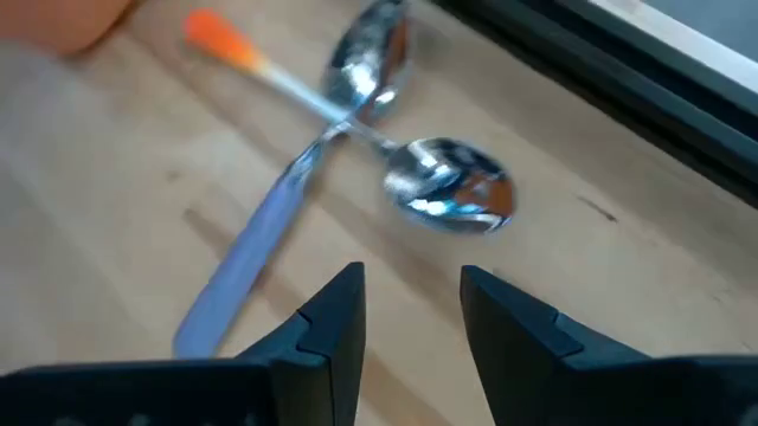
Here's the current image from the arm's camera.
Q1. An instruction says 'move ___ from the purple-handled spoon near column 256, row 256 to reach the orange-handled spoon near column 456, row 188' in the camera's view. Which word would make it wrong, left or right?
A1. Left.

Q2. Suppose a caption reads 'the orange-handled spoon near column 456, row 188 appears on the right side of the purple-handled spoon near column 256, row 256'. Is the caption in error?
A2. No.

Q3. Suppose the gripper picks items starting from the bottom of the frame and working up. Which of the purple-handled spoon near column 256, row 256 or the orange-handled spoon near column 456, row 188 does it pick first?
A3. The purple-handled spoon.

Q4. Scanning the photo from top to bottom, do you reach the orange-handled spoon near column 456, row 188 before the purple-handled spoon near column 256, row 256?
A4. Yes.

